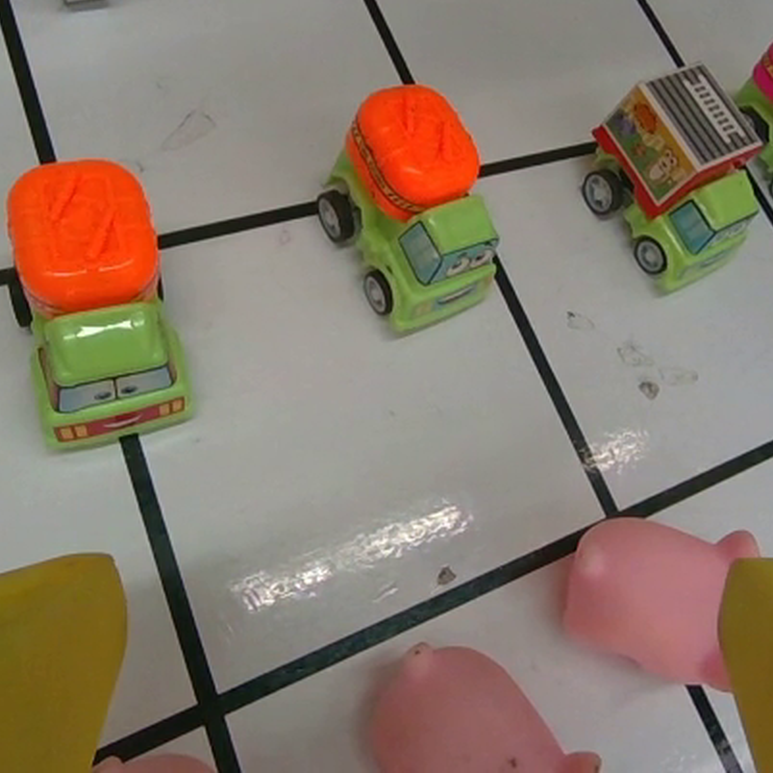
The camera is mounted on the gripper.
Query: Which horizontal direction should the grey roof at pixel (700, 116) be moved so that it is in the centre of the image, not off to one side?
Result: Left.
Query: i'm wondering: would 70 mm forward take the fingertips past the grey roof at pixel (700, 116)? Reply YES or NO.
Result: NO.
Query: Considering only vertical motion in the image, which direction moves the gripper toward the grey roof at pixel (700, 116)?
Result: Up.
